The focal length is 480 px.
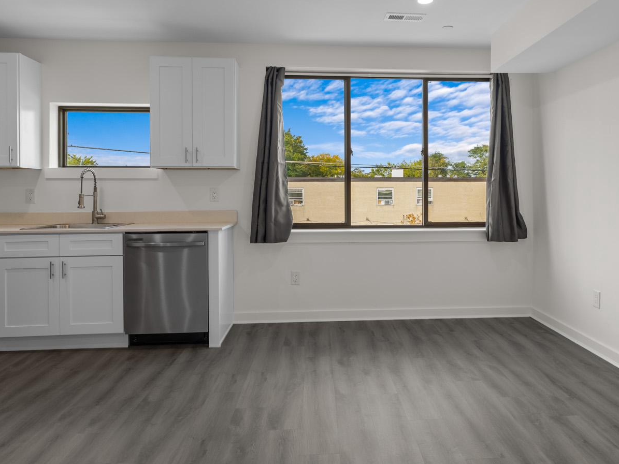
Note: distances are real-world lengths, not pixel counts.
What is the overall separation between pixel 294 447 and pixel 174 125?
2.73 metres

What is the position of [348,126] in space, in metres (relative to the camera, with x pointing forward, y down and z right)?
(4.52, -1.03, 0.39)

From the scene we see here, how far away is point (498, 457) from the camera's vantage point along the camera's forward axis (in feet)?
7.14

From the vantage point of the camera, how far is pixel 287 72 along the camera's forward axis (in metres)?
4.43

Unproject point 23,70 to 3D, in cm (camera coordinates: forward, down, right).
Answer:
(399, -133, -231)

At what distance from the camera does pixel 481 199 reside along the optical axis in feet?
15.5

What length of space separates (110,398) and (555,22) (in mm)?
3514

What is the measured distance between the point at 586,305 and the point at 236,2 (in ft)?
11.4

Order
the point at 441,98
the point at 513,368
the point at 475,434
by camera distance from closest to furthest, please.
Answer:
the point at 475,434 < the point at 513,368 < the point at 441,98

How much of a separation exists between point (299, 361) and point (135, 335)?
1365mm

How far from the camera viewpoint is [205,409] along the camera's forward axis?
2772mm

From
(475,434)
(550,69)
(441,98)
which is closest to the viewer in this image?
(475,434)

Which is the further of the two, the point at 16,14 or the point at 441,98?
the point at 441,98

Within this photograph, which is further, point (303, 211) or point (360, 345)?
point (303, 211)

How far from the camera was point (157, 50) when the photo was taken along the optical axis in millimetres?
4296

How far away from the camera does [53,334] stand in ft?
12.6

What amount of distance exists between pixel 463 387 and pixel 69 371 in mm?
2597

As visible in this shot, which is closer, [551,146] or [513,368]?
[513,368]

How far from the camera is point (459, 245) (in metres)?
4.43

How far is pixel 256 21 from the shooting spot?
3.67 meters

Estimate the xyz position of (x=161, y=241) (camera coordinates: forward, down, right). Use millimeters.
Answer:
(3746, 59, -1107)

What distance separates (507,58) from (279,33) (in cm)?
189

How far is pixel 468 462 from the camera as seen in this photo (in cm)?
215
